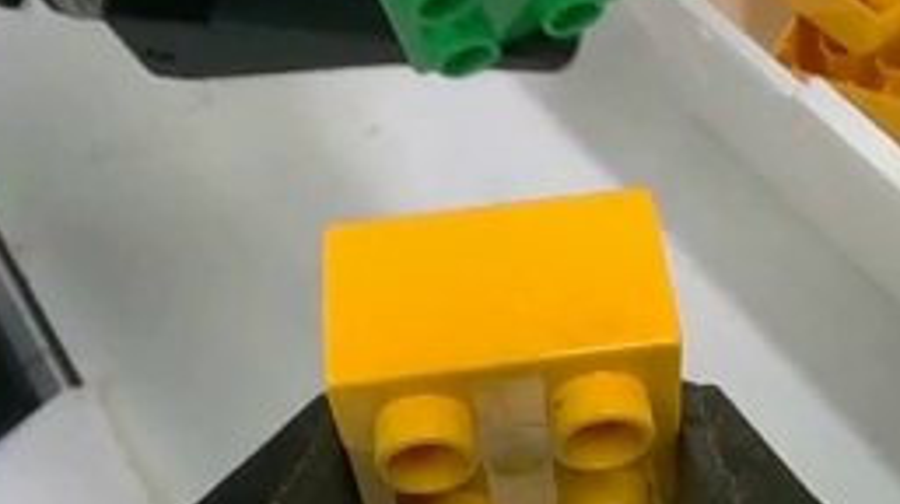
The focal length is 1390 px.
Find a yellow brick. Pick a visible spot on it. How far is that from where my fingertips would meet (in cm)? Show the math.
Where the fingertips would meet: pixel (525, 420), depth: about 14.9 cm
Yellow brick: pixel (499, 330), depth: about 12.5 cm
Ahead = object depth - fingertip depth = 12.5 - 14.9 = -2.4 cm
Right of the fingertips: about -0.2 cm
Down from the fingertips: about -1.1 cm
Distance = sqrt(ahead^2 + right^2 + down^2) = sqrt((-2.4)^2 + (-0.2)^2 + (-1.1)^2) = 2.6 cm
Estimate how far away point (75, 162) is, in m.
0.459
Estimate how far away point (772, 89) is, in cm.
28.9
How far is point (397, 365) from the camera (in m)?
0.123
